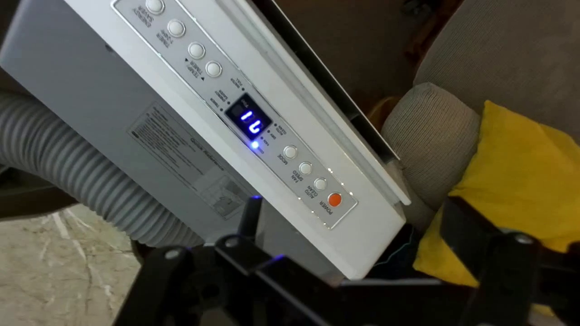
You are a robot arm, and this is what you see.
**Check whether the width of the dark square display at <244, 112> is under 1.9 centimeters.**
No

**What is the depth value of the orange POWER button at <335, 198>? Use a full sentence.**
The orange POWER button at <335, 198> lies at roughly 37.9 centimeters from the camera.

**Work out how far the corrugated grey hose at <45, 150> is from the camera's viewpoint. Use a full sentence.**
The range from the camera to the corrugated grey hose at <45, 150> is 53.7 centimeters.

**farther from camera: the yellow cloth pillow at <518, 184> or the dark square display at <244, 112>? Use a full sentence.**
Measured from the camera, the farther of the yellow cloth pillow at <518, 184> and the dark square display at <244, 112> is the yellow cloth pillow.

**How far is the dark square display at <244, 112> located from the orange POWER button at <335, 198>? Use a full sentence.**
In the real scene, the dark square display at <244, 112> and the orange POWER button at <335, 198> are separated by 14.0 centimeters, point to point.

